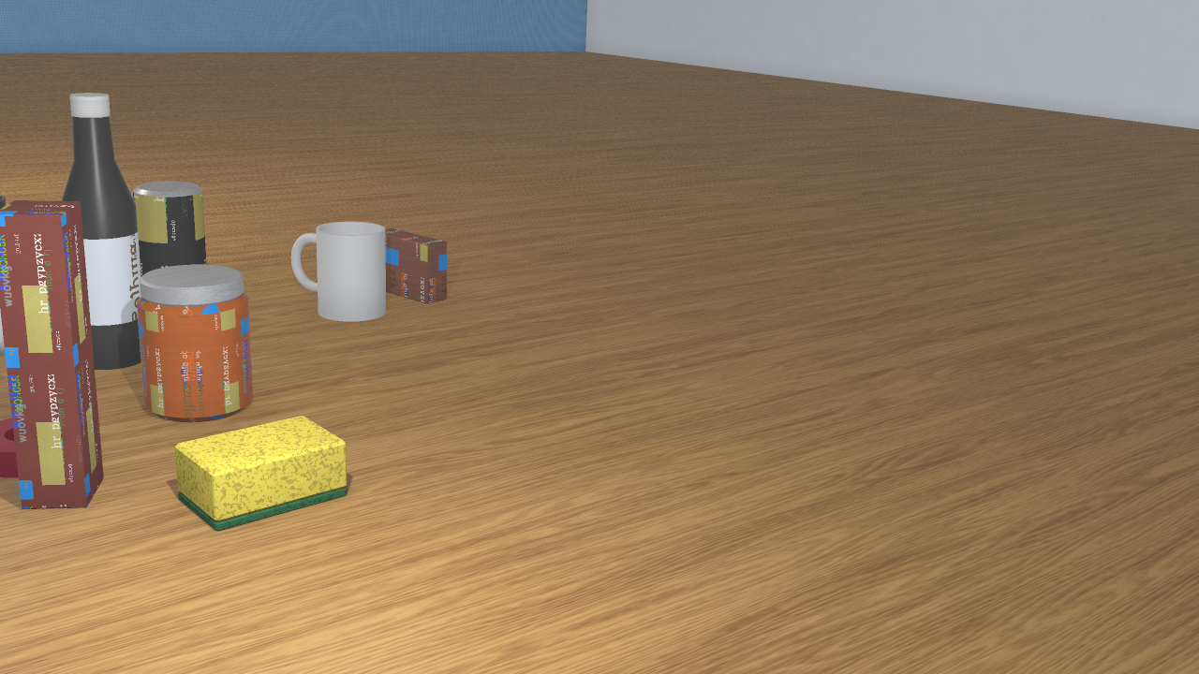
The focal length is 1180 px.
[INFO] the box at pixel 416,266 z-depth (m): 1.265
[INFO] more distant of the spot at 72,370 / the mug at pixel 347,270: mug at pixel 347,270
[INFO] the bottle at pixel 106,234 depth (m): 0.991
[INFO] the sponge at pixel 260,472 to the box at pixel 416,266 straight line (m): 0.538
